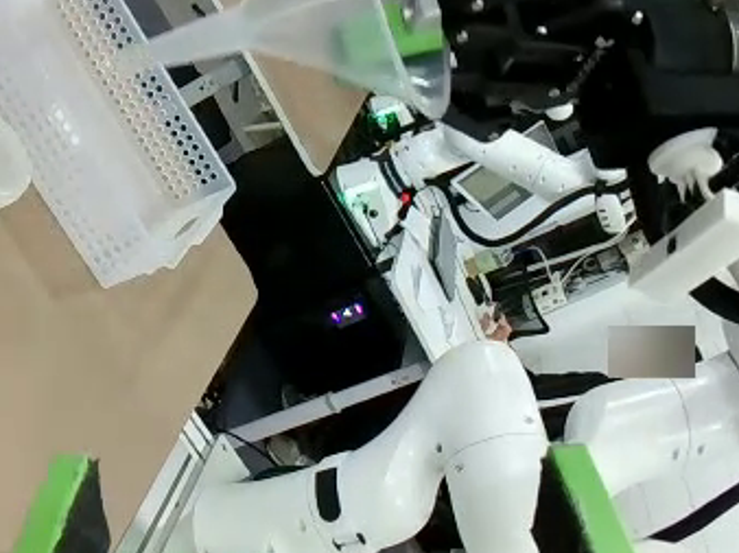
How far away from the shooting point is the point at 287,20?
0.285 m

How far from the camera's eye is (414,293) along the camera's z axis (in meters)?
1.938

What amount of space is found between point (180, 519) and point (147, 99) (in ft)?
1.485

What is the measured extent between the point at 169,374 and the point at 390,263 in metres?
1.228

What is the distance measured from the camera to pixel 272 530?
0.801 m

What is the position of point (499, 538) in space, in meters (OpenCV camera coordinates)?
(0.120, 0.239, 0.691)

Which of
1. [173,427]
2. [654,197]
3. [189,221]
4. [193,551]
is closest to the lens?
[654,197]

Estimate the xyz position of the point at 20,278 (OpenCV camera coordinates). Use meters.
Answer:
(-0.264, 0.003, 0.561)

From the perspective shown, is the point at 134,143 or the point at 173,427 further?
the point at 134,143

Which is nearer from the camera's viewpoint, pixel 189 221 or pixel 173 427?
pixel 173 427

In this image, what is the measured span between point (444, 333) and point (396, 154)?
1.606 feet

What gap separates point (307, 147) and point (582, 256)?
3.201m

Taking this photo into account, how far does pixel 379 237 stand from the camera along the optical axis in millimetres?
1918

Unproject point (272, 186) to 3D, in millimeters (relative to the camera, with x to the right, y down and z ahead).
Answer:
(-253, -233, 2044)

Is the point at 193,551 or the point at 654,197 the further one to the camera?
the point at 193,551

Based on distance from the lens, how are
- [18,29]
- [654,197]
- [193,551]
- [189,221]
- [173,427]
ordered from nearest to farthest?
[654,197], [18,29], [173,427], [189,221], [193,551]

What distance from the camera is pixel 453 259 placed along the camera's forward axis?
8.005 feet

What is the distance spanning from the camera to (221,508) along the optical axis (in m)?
0.835

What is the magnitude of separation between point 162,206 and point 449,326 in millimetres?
1354

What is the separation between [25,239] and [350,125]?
169.2 cm

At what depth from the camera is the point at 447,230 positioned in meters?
2.493

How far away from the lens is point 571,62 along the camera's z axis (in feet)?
1.081

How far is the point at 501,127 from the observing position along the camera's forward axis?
1.243 ft
